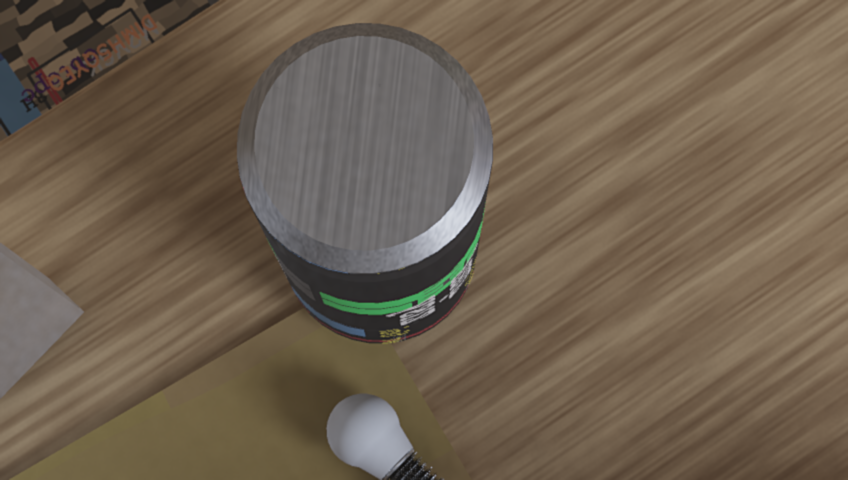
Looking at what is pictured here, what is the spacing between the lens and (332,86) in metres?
0.375

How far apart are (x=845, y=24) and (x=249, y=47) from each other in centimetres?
17.0

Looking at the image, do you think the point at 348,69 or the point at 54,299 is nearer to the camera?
the point at 348,69

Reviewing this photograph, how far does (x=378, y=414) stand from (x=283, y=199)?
122mm

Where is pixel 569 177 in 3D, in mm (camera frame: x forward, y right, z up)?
(512, 41, 18)

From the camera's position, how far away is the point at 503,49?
0.518m

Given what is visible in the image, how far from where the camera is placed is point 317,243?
37.0 centimetres

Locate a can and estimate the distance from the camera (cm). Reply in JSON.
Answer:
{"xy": [369, 177], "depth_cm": 37.2}

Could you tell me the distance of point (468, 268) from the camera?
454mm

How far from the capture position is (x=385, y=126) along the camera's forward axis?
374 mm

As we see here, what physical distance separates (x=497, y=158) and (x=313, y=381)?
8.1cm

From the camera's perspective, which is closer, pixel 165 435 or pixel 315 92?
pixel 315 92

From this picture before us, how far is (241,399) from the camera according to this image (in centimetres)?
49.8

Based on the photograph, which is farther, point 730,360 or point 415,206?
point 730,360

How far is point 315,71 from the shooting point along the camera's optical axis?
1.233 ft

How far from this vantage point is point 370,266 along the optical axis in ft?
1.220

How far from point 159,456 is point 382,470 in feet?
0.206

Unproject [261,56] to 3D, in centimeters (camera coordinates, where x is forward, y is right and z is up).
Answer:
(51.8, -4.6, 5.2)
